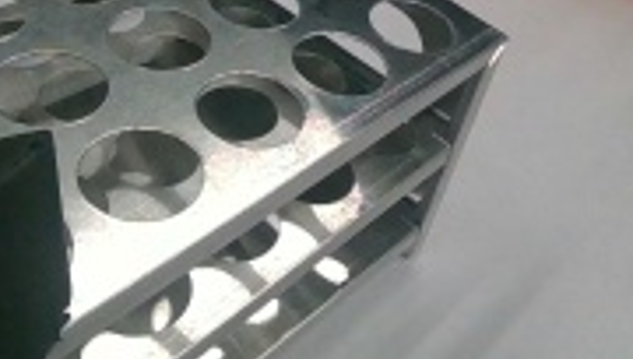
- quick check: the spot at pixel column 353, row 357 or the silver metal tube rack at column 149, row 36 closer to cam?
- the silver metal tube rack at column 149, row 36
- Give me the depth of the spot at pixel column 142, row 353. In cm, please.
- approximately 12.9 centimeters
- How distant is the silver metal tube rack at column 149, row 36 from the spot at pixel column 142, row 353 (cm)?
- approximately 5.7 centimeters
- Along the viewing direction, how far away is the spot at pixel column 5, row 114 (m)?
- approximately 0.121 meters
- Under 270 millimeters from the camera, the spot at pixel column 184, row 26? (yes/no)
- yes
